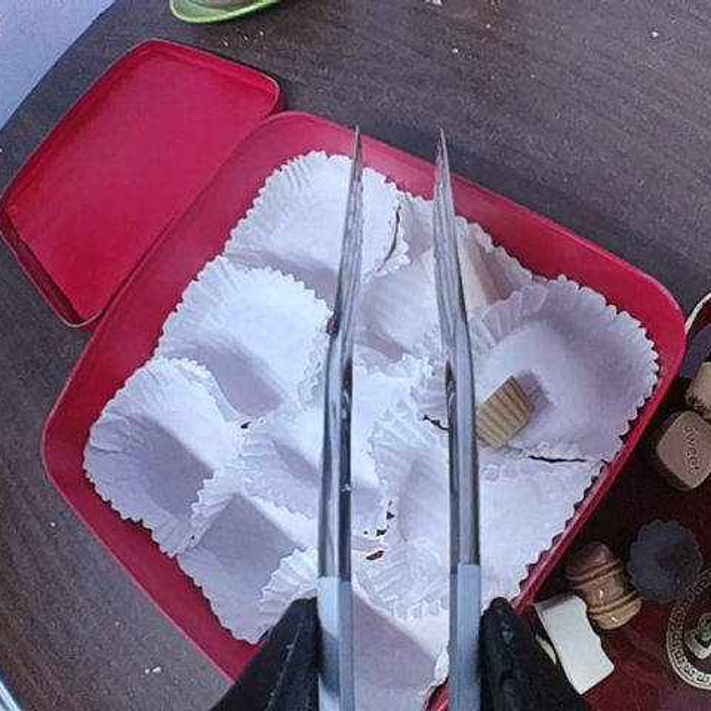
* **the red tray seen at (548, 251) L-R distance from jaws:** 0.05 metres to the right
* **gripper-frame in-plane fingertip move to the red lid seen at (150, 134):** 0.16 metres to the left, then 0.10 metres up
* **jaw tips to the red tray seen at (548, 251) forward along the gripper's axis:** 0.11 metres
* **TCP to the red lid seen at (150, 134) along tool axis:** 0.26 metres
